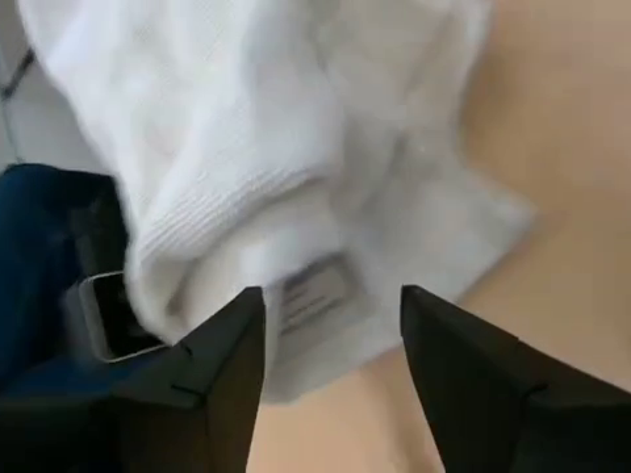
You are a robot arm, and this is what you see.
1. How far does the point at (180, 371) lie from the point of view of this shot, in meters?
0.062 m
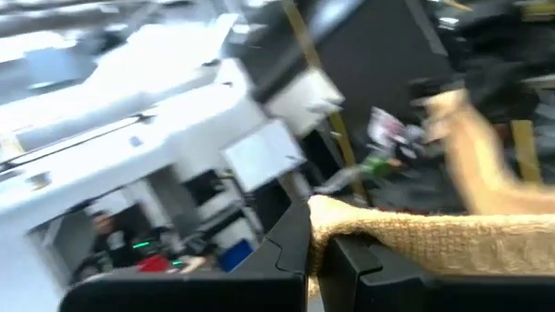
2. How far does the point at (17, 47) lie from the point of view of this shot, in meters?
2.158 m
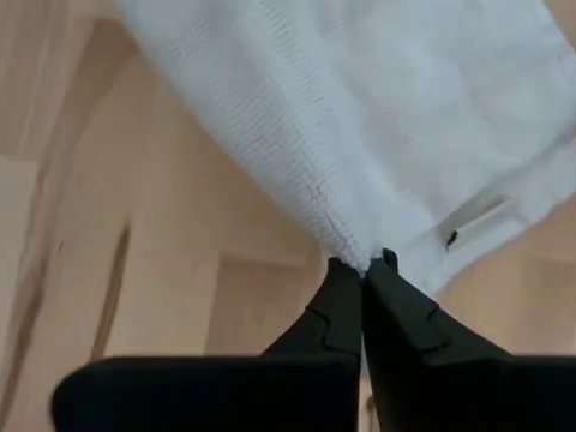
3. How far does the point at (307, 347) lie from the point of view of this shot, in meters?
0.060 m
